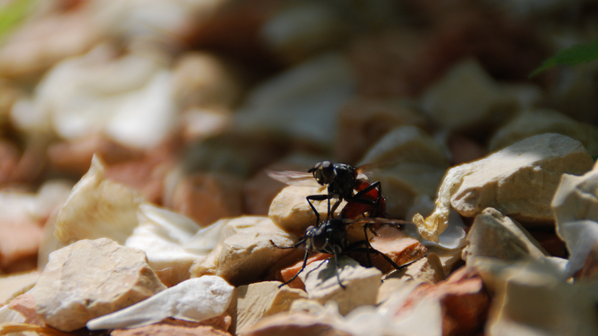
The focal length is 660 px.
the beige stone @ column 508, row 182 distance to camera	6.8 cm
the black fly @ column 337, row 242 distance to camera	7.1 cm
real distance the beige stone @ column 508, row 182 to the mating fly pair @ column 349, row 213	2.0 cm
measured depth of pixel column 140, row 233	8.3 cm
